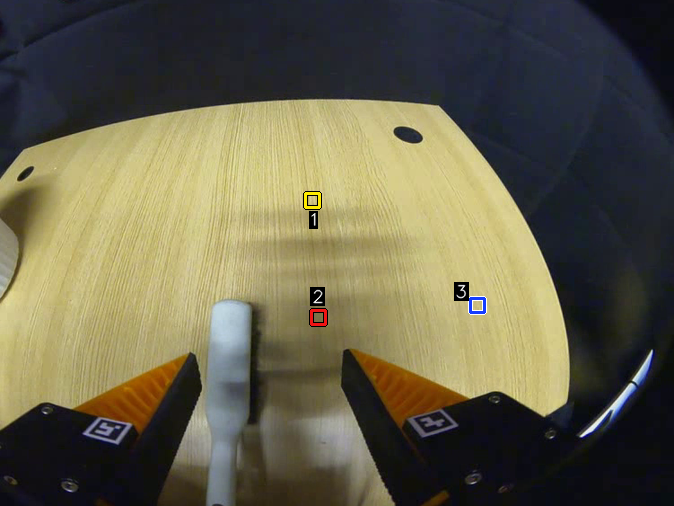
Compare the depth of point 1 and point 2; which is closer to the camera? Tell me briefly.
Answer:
It looks like point 2 is nearer.
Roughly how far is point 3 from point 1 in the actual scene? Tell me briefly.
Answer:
They're about 22.8 centimeters apart.
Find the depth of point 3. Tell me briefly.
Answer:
27.8 centimeters.
